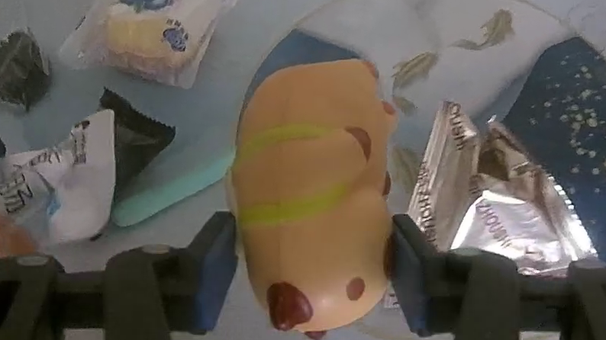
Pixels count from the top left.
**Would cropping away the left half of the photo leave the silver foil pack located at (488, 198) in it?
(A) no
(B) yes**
(B) yes

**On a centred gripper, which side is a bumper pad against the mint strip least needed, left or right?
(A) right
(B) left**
(A) right

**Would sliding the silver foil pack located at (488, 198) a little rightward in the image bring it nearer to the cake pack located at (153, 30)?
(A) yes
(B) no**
(B) no

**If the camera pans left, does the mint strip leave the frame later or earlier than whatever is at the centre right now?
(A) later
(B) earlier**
(A) later

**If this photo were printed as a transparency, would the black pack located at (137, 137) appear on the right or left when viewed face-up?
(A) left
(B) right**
(A) left

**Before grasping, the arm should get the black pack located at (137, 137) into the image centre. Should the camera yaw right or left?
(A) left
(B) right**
(A) left

